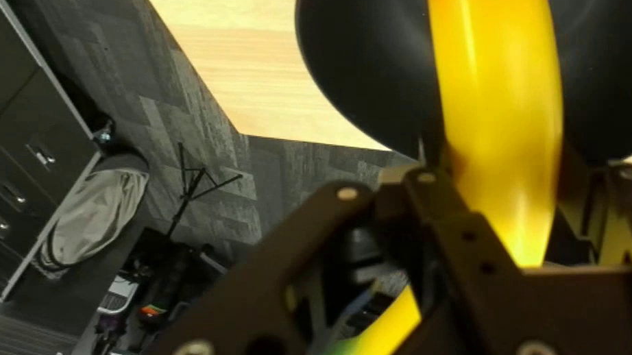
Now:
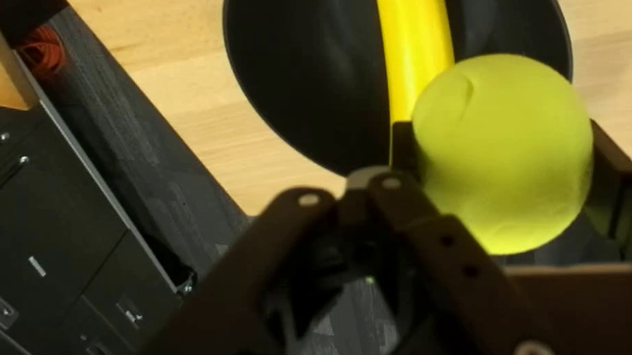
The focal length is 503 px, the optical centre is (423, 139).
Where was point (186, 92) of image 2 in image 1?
[201, 6]
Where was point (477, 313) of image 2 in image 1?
on the gripper
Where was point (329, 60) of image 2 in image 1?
[397, 25]
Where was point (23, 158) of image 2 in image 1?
out of view
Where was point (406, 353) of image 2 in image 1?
on the gripper
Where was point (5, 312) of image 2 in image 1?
out of view
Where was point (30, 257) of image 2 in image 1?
out of view
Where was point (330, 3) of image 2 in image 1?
out of view
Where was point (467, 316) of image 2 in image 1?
on the gripper
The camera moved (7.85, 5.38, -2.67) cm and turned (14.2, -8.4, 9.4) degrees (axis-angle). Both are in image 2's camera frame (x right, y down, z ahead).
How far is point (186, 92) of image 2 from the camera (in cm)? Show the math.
In image 1: (201, 6)
Lens distortion: small
With the camera's turn undone = (201, 6) rotated by (-14.2, 8.4, -9.4) degrees = (281, 166)
Parallax in x = 281 - 186 = 95 px
Pixels from centre = 281 - 423 = -142 px
Depth = (focal length · move right - pixels from centre · move ahead) / parallax = (503 · 7.85 - (-142) · (-2.67)) / 95 = (3948.55 - 379.14) / 95 = 3569.41 / 95 = 37.6 cm
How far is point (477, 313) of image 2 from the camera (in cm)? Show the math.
In image 1: it moves with the camera, so can't triangulate
Depth by eye ≈ 7.5 cm
